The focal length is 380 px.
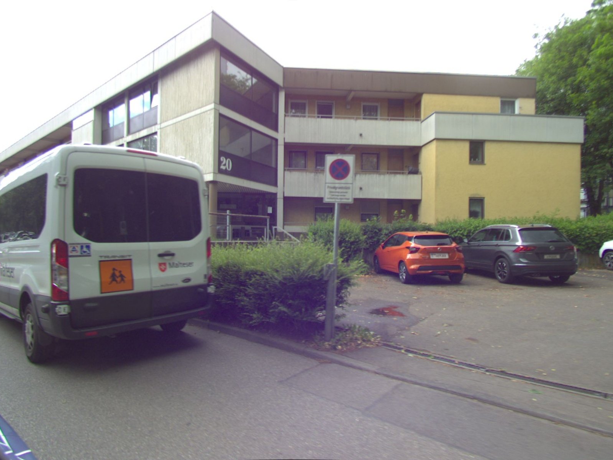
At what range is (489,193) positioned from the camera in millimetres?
18877

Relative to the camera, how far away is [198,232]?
4.26 metres

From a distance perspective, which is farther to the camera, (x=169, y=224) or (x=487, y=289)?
(x=487, y=289)

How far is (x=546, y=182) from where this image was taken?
19147 millimetres

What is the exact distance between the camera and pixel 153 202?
390 centimetres

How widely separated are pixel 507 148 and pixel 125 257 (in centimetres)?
1971

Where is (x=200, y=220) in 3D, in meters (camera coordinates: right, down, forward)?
(-1.20, -0.10, 4.28)

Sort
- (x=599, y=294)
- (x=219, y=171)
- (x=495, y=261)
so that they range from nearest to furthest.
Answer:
(x=219, y=171)
(x=599, y=294)
(x=495, y=261)

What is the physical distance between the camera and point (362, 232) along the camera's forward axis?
540 inches

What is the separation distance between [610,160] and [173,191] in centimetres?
3465

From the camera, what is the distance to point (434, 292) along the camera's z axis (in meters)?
9.43

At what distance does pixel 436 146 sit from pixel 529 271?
9828 millimetres

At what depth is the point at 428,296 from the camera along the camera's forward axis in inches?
354

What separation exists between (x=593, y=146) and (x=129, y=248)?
33667mm

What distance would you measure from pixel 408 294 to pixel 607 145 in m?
24.7

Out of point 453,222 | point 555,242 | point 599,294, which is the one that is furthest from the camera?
point 453,222

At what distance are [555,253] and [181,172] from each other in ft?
33.2

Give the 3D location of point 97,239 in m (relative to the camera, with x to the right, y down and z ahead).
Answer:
(-1.92, 0.09, 3.44)

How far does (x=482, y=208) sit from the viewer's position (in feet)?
61.8

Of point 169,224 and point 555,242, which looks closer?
point 169,224

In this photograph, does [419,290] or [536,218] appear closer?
[419,290]

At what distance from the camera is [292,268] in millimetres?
5024

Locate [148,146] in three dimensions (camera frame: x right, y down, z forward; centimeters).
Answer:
(-162, -84, 388)
